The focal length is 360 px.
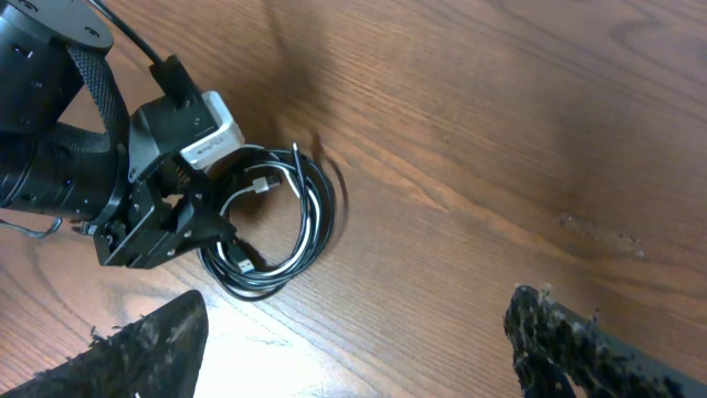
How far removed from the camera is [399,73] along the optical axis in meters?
0.388

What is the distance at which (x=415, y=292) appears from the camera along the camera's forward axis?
0.342 meters

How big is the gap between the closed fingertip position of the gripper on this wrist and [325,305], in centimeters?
26.0

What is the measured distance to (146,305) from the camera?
0.354 metres

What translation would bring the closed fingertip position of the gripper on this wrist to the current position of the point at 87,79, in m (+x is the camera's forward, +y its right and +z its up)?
(0.093, -0.139, 0.098)

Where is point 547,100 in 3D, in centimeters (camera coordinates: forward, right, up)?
(37.3, 20.6, 10.2)

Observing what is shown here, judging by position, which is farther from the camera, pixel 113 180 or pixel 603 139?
pixel 603 139

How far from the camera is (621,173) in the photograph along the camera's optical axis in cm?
35.4

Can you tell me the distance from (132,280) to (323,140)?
0.788ft

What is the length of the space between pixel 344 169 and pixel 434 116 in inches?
4.35

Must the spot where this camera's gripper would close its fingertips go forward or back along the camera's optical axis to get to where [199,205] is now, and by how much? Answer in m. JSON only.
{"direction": "forward", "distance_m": 0.184}

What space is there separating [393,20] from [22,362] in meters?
0.519

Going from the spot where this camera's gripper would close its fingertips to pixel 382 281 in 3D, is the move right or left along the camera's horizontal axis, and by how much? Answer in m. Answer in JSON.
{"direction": "right", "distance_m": 0.032}

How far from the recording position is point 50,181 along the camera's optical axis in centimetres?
20.4

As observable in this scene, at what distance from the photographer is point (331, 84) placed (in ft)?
1.278

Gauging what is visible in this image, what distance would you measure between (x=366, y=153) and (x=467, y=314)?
185mm

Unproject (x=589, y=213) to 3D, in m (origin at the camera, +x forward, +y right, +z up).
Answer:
(0.348, 0.234, -0.016)

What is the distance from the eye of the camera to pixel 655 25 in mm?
383

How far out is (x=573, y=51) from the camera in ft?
1.254

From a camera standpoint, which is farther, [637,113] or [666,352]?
[637,113]

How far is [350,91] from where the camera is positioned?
387mm

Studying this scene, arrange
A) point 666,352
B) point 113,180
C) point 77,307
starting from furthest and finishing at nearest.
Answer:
point 77,307, point 666,352, point 113,180

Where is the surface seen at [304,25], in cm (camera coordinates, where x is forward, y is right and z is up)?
(40.6, -5.2, 19.5)

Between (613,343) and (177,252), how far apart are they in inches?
11.42

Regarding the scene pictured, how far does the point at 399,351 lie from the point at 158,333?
285mm

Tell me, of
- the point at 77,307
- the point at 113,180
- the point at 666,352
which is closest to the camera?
the point at 113,180

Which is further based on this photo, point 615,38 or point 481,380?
point 615,38
